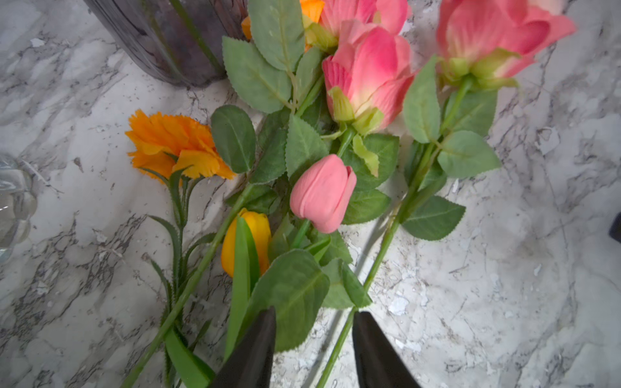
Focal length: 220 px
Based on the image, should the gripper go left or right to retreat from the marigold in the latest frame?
Right
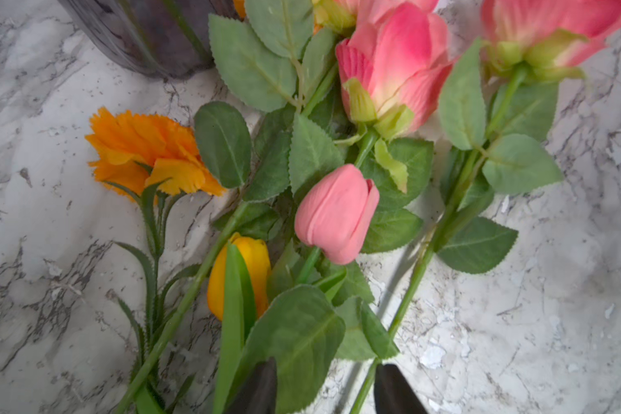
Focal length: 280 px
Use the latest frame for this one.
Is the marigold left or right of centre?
Left
